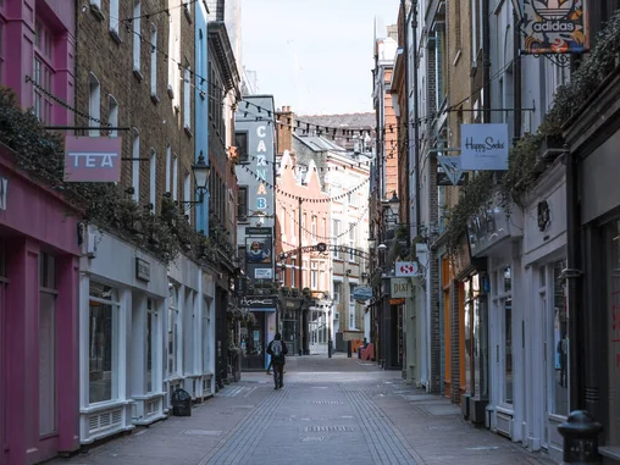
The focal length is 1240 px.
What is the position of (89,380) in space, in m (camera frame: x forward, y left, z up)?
(18.94, 3.36, -2.25)

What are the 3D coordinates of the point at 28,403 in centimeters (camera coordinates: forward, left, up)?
(1538, 349, -212)

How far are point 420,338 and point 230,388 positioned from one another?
637cm

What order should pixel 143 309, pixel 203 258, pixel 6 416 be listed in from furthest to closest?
pixel 203 258 > pixel 143 309 > pixel 6 416

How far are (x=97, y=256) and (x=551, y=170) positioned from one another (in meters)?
7.18

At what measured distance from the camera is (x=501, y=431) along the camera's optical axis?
20.5m

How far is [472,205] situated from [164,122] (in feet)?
28.6

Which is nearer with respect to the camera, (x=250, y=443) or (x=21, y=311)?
(x=21, y=311)

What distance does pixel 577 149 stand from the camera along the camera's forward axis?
13999 mm

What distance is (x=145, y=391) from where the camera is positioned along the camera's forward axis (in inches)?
939

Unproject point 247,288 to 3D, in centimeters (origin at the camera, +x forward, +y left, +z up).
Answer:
(5392, 273, -244)

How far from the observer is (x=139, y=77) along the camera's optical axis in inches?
947

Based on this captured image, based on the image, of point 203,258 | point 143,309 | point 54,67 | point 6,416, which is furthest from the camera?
point 203,258

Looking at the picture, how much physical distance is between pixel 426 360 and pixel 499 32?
16456 millimetres

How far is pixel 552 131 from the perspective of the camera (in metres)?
14.9

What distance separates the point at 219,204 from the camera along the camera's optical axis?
1636 inches

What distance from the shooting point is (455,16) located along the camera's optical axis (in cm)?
2922

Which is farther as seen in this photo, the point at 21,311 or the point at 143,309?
the point at 143,309

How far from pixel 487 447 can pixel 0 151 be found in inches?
347

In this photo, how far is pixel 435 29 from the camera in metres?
33.9

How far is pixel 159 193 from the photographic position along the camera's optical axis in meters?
26.7

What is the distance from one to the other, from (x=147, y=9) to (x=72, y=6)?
22.3 ft

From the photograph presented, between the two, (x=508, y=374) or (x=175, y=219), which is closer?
(x=508, y=374)
